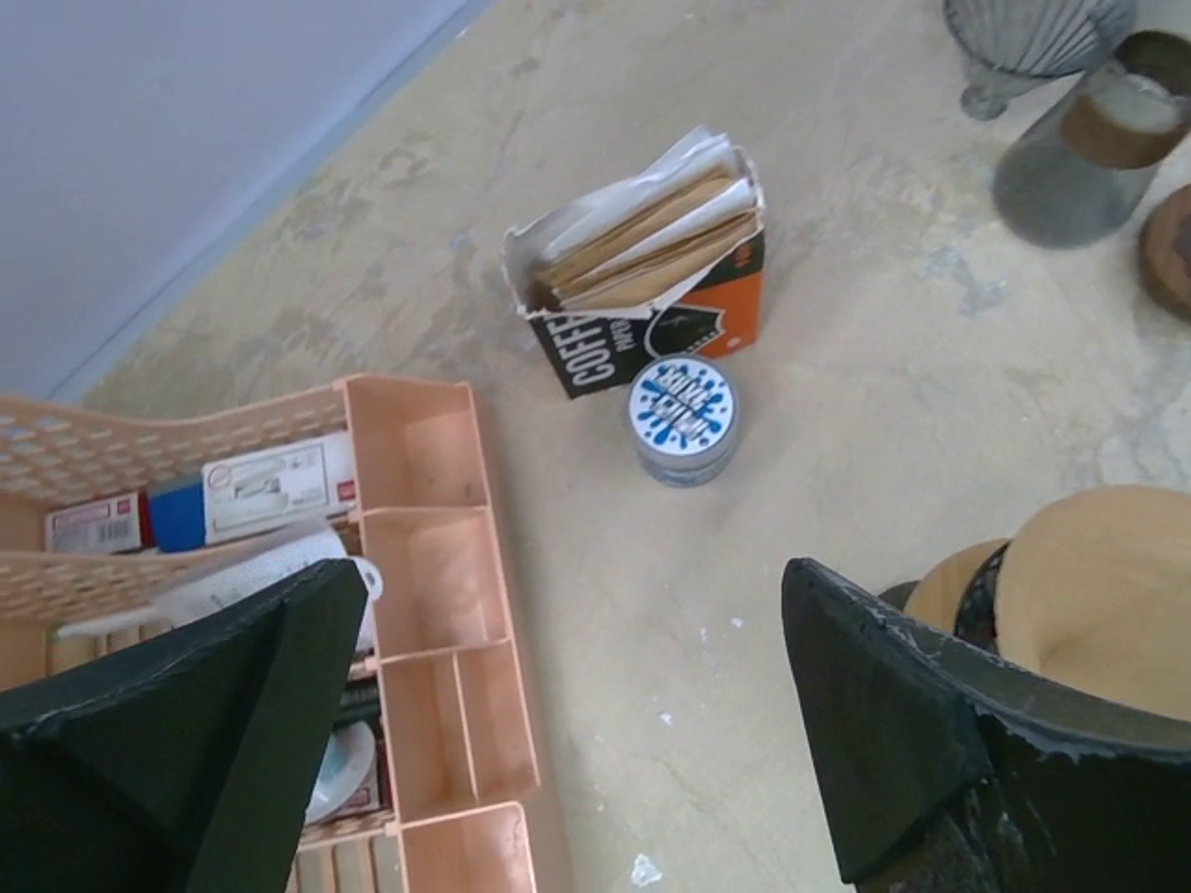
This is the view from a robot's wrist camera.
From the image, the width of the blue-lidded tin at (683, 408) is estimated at 6.0 cm.
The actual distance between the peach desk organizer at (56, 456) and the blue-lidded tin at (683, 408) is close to 37.3 cm.
